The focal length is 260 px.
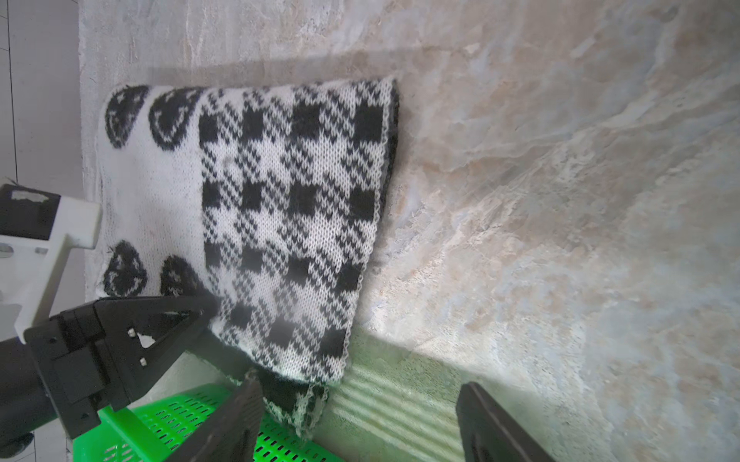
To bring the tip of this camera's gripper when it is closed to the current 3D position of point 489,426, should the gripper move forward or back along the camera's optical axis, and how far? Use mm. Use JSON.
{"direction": "back", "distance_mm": 21}

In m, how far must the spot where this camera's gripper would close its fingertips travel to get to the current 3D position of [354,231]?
0.10

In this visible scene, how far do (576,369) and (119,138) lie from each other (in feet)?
1.39

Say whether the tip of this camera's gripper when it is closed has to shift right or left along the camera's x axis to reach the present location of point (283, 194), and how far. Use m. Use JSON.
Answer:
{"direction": "left", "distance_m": 0.059}

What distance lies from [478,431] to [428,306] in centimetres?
10.4

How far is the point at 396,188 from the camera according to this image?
18.9 cm

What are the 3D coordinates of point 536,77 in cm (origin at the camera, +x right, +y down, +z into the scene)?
(10.0, -8.5, 15.0)

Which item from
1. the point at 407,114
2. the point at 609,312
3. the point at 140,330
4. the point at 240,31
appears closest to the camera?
the point at 609,312

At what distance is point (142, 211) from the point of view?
0.26m

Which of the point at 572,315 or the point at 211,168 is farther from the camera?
the point at 211,168

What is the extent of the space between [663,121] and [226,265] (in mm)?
291

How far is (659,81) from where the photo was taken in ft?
0.42

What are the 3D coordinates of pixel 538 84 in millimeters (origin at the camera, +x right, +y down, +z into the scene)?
(101, -82, 149)

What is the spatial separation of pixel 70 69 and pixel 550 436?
69.1 cm

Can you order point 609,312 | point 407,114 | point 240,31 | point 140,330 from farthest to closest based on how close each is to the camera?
point 240,31, point 140,330, point 407,114, point 609,312

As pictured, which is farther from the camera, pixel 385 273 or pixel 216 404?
pixel 216 404

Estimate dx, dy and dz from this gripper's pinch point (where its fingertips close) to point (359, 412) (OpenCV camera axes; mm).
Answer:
(-3, 87, 121)

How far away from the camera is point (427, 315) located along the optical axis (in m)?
0.19

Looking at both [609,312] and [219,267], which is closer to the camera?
[609,312]

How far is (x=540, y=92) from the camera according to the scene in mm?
149

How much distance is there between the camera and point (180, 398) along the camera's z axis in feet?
0.80

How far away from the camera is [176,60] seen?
28.7cm

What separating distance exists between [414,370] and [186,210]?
0.23 meters

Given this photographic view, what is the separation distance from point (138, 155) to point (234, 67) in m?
0.12

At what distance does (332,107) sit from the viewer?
0.554 ft

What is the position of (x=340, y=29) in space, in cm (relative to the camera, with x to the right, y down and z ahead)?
(-1.7, -14.9, 20.0)

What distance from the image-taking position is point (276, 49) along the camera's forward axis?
0.23m
